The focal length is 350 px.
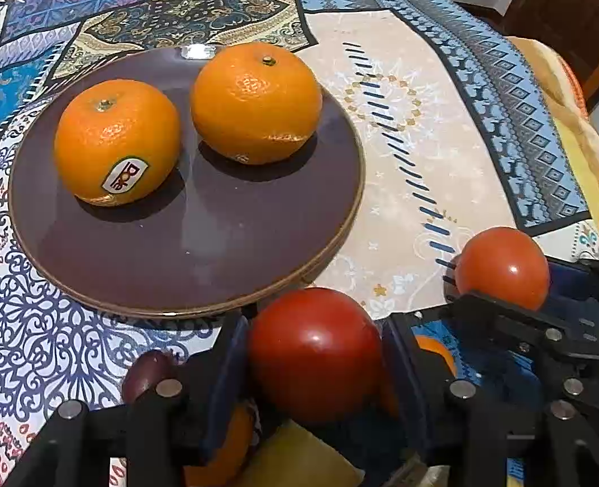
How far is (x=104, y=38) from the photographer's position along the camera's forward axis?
0.823 ft

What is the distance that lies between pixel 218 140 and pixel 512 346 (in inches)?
6.16

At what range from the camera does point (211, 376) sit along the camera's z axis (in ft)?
0.269

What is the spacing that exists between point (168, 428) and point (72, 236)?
0.116m

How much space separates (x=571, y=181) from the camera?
0.205 m

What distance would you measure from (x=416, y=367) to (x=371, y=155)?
143 millimetres

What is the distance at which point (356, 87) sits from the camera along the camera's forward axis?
9.03 inches

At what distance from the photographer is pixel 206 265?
14.6 cm

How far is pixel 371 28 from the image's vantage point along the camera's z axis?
265 millimetres

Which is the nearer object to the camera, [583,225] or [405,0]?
[583,225]

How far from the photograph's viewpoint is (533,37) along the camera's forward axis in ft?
4.651

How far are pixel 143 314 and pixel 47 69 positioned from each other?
0.267 m

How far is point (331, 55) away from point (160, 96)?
0.508 ft

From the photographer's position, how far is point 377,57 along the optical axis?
0.238m

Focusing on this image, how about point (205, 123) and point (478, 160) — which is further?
point (478, 160)

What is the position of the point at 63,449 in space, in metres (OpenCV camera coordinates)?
(-0.050, 0.043, 0.051)

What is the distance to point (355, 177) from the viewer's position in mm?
173

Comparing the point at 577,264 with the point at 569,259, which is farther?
the point at 569,259

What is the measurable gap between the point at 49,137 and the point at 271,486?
0.201 metres

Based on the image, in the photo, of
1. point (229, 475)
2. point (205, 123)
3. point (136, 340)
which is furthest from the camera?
point (205, 123)

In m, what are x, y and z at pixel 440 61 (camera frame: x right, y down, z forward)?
(0.109, -0.142, 0.230)

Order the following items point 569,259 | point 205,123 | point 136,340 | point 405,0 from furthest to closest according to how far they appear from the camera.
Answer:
point 405,0, point 569,259, point 205,123, point 136,340

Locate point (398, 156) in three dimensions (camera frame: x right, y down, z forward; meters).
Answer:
(0.060, -0.053, 0.202)
